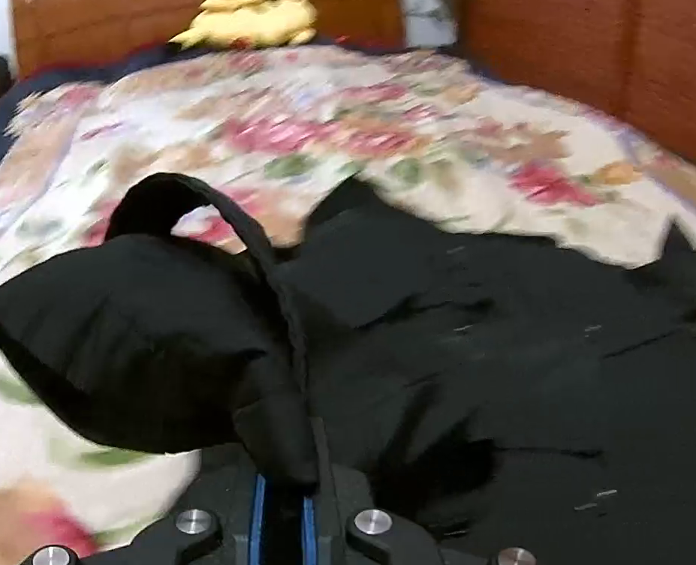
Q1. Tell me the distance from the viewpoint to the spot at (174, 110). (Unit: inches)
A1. 31.7 in

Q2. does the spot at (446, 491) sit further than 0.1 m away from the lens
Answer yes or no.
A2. yes

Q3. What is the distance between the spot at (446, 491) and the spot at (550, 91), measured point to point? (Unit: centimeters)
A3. 114.6 cm

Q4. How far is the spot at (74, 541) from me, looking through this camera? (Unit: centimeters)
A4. 17.7 cm

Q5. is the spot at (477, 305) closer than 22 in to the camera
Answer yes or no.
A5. yes

